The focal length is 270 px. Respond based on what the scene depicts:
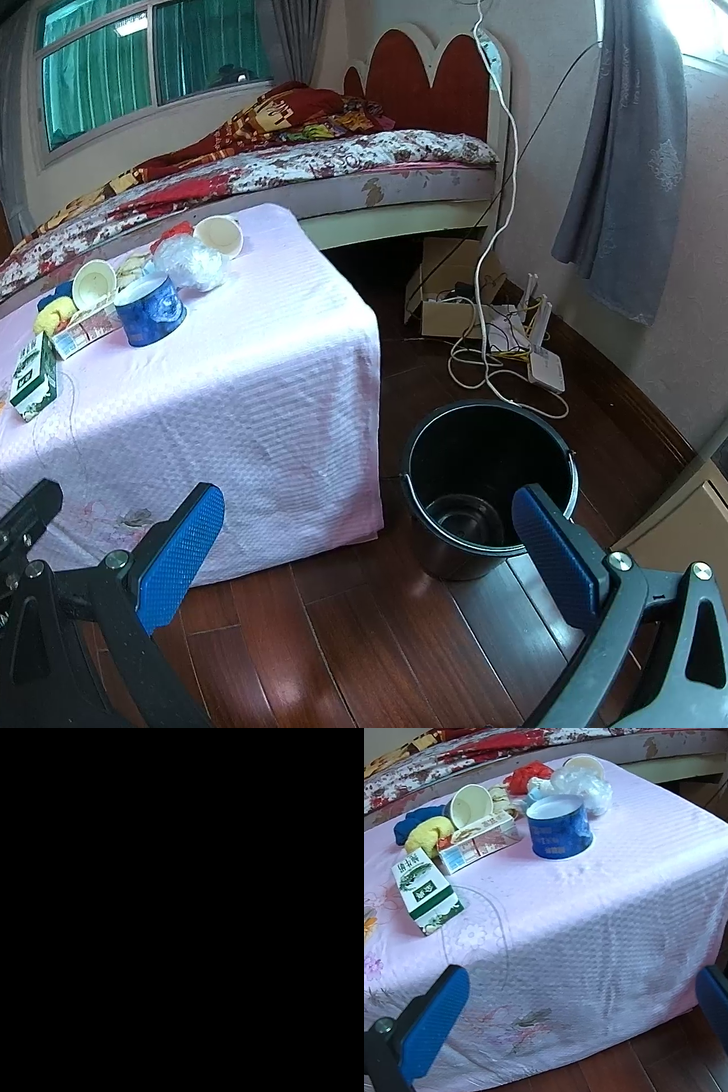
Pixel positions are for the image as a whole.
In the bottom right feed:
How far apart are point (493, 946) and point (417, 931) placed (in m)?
0.097

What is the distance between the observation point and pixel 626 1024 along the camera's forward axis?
45.9 centimetres

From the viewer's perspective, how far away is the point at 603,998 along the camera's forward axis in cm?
36.6

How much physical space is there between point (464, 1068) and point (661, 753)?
1.042 m

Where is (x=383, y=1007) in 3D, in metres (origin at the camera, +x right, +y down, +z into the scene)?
(-0.189, 0.113, 0.257)

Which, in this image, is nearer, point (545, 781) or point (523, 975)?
point (523, 975)

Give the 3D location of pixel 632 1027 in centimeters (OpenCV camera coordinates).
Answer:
(16.2, 23.6, 48.0)

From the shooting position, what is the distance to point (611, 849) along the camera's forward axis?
30.5 centimetres

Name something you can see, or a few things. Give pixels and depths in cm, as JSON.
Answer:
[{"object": "flat red-and-white box", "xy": [482, 843], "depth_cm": 34.6}, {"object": "pink floral cloth", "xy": [610, 907], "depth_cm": 26.1}, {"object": "blue paper tub", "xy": [560, 827], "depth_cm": 28.6}, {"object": "green-and-white carton", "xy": [428, 890], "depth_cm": 26.2}]

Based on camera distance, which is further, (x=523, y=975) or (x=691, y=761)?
(x=691, y=761)

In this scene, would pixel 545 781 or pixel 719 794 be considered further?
pixel 719 794

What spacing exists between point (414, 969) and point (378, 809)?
63.5 centimetres

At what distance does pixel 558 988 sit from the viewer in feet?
1.040

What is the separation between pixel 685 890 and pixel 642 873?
0.061m

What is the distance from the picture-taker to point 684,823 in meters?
0.310

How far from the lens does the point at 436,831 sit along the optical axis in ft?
1.142

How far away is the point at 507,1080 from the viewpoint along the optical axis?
1.567 feet

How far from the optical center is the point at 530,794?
36.7 cm
